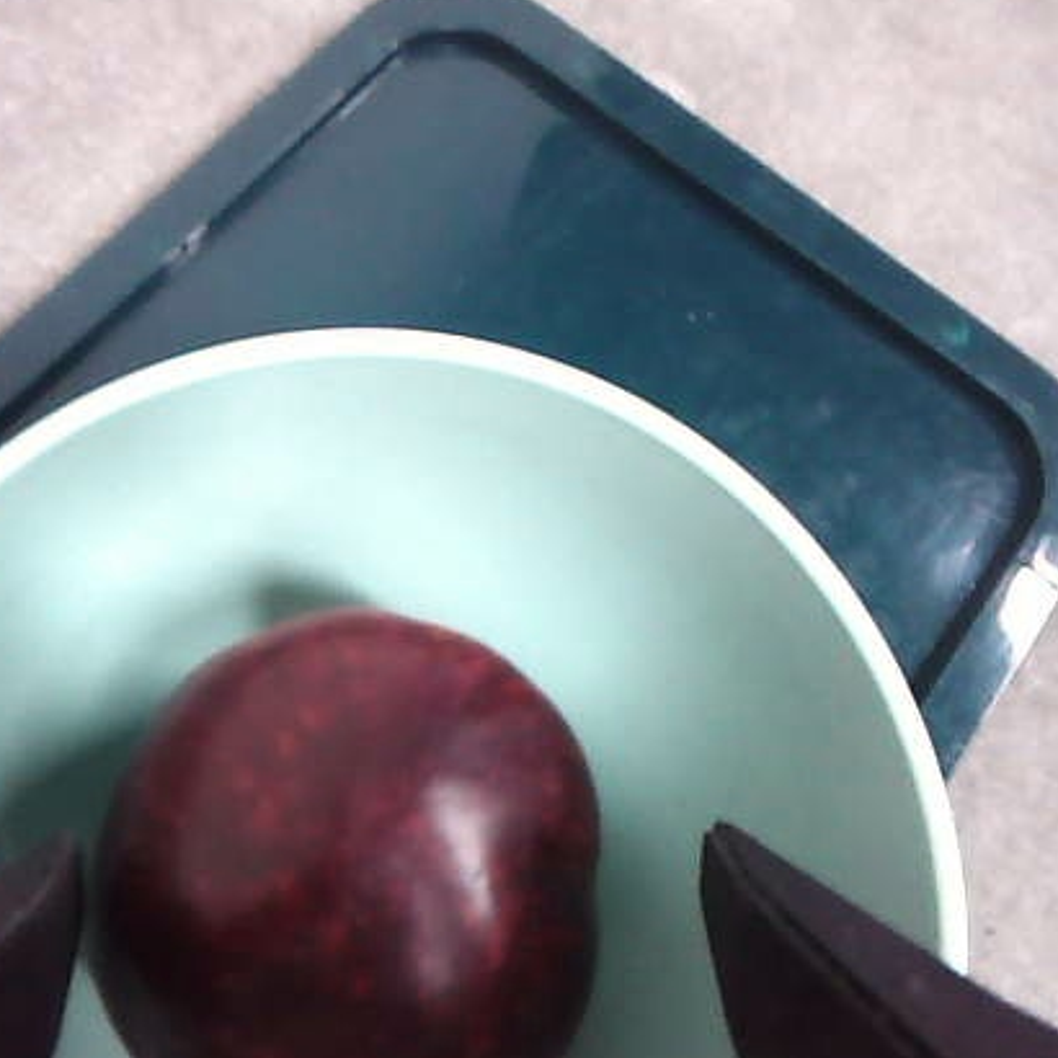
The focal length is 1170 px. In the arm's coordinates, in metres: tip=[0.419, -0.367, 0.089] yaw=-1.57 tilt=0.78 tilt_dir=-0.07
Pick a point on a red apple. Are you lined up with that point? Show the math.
Red apple: pixel (352, 837)
Going straight down, the gripper lands at: (405, 863)
Gap right in the image ≈ -0.006 m
Gap up in the image ≈ 0.001 m
Image right, in the arm's axes = (cos(yaw), sin(yaw)) = (cos(-1.57), sin(-1.57)) = (0.001, -1.000)
Image up, in the arm's axes = (-sin(yaw), cos(yaw)) = (1.000, 0.001)
Move = gap right * image right + gap up * image up = -0.006 * (0.001, -1.000) + 0.001 * (1.000, 0.001) = (0.001, 0.006) m
Goal = tip + move = (0.419, -0.367) + (0.001, 0.006) = (0.420, -0.361) m
Length of the move = sqrt(0.001^2 + 0.006^2) = 0.006 m
Lined up (within 0.02 m)? 0.006 < 0.02, so yes
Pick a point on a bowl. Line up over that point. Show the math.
Bowl: pixel (476, 489)
Going straight down, the gripper lands at: (405, 863)
Gap right in the image ≈ 0.011 m
Gap up in the image ≈ 0.052 m
Image right, in the arm's axes = (cos(yaw), sin(yaw)) = (cos(-1.57), sin(-1.57)) = (0.001, -1.000)
Image up, in the arm's axes = (-sin(yaw), cos(yaw)) = (1.000, 0.001)
Move = gap right * image right + gap up * image up = 0.011 * (0.001, -1.000) + 0.052 * (1.000, 0.001) = (0.052, -0.011) m
Goal = tip + move = (0.419, -0.367) + (0.052, -0.011) = (0.471, -0.378) m
Length of the move = sqrt(0.052^2 + (-0.011)^2) = 0.053 m
Lined up already (within 0.02 m)? 0.053 >= 0.02, so no
